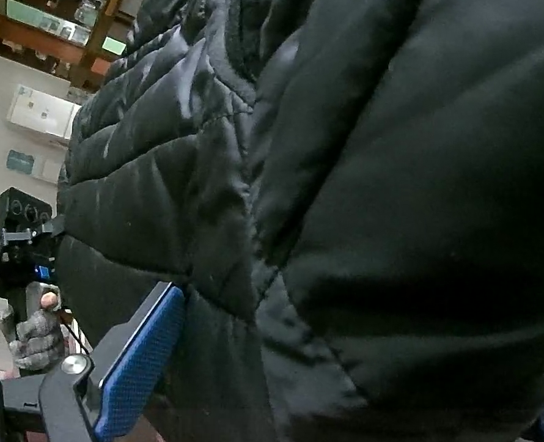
distant one of the spot at pixel (32, 35), the spot at pixel (383, 63)	the spot at pixel (32, 35)
closest between the spot at pixel (162, 299) and the spot at pixel (371, 191)	the spot at pixel (371, 191)
farther from camera (the spot at pixel (382, 221) vs the spot at pixel (8, 117))	the spot at pixel (8, 117)
the spot at pixel (52, 172) depth (from camera)	3259 millimetres
Euclidean the spot at pixel (8, 117)–the spot at pixel (383, 63)	3858 millimetres
dist the spot at pixel (371, 191) to the spot at pixel (162, 299)	81 millimetres
